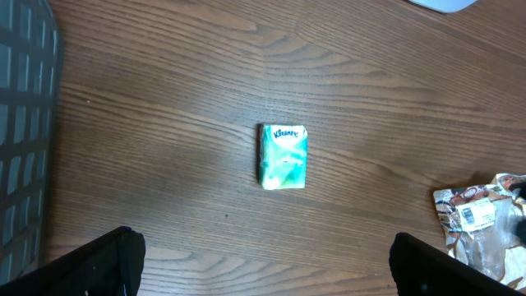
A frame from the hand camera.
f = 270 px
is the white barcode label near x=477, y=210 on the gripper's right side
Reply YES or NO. YES
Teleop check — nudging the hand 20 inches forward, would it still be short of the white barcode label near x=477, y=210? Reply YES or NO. NO
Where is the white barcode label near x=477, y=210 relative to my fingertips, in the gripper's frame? right by 12.0 inches, down by 6.8 inches, forward by 9.1 inches
